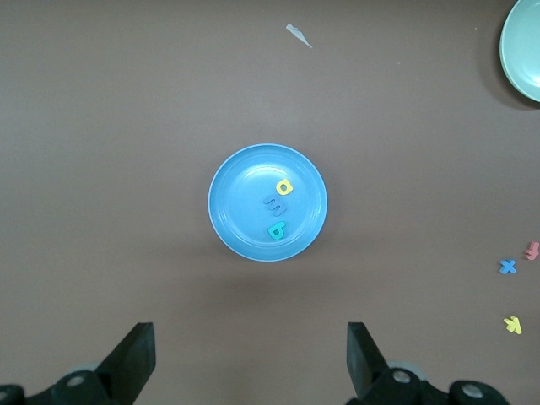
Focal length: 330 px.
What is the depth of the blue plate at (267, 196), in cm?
54.8
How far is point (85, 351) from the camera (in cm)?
59.4
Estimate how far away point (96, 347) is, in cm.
59.3
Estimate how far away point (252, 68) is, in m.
0.542
